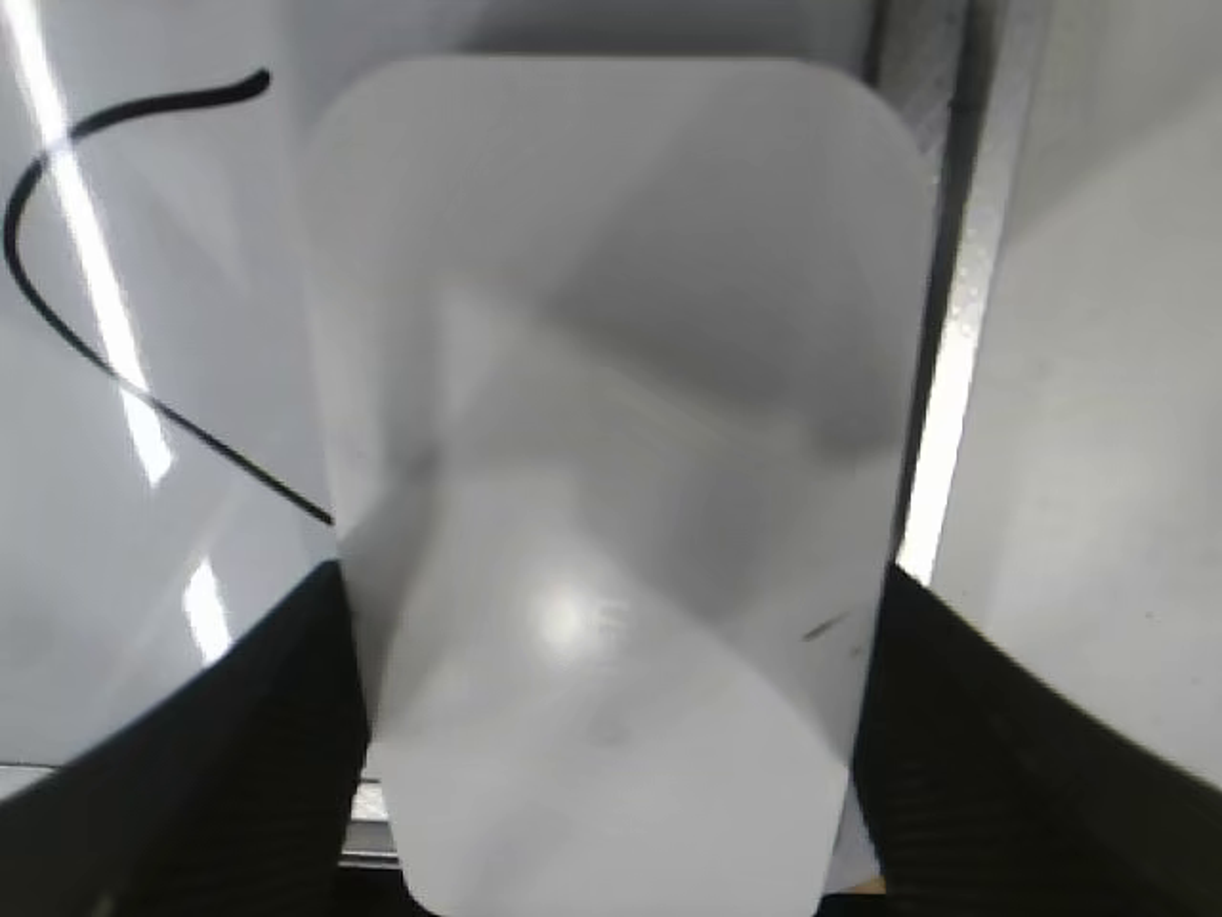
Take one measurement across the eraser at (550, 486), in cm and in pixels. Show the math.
Actual span ≈ 5.8 cm
Opposite edges: (338, 486), (896, 486)
Span in the image = 896 - 338 = 558 px
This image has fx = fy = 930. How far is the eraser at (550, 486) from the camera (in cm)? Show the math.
Distance = focal length * actual span / span in the image = 930 * 5.8 / 558 = 9.7 cm
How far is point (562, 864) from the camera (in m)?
0.13
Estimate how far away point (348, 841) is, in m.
0.17
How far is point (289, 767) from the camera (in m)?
0.09
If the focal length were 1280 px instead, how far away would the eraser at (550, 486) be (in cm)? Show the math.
Distance = focal length * actual span / span in the image = 1280 * 5.8 / 558 = 13.3 cm
